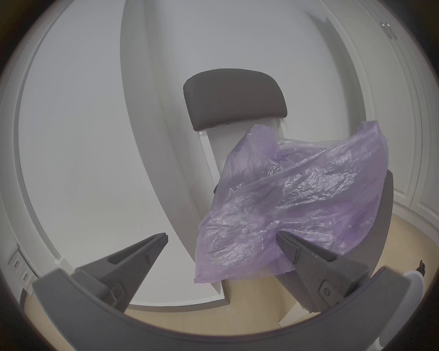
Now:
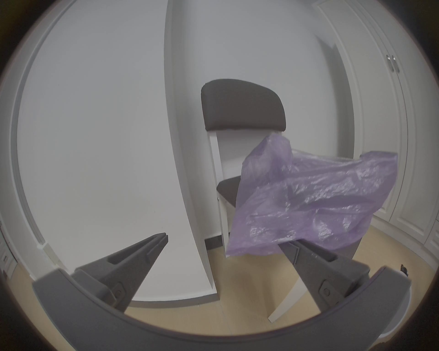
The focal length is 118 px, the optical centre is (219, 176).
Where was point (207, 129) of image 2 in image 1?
[195, 129]
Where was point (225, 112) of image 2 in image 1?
[211, 106]
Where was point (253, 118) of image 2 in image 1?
[246, 107]
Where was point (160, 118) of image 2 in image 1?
[125, 132]
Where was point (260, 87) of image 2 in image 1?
[251, 73]
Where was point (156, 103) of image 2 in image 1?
[119, 116]
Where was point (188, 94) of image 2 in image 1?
[174, 94]
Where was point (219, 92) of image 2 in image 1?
[203, 86]
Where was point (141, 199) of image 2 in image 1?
[125, 215]
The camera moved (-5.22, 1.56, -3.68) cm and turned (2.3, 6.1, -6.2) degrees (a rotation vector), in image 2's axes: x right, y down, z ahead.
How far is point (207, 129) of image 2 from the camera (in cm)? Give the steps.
Match in image 1: (195, 129)
Lens distortion: small
With the camera's turn undone = (195, 129) rotated by (-2.3, -6.1, 6.2) degrees = (187, 130)
Shift in x = 187 - 207 = -20 px
Pixels from centre = 187 - 219 = -32 px
Depth = (focal length · move right - pixels from centre · move ahead) / shift = (118 · (-5.22) - (-32) · (-3.68)) / (-20) = (-615.96 - 117.76) / (-20) = -733.72 / (-20) = 36.7 cm
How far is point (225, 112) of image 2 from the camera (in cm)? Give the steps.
Match in image 1: (211, 106)
Lens distortion: too large to triangulate
Estimated depth ≈ 35.5 cm
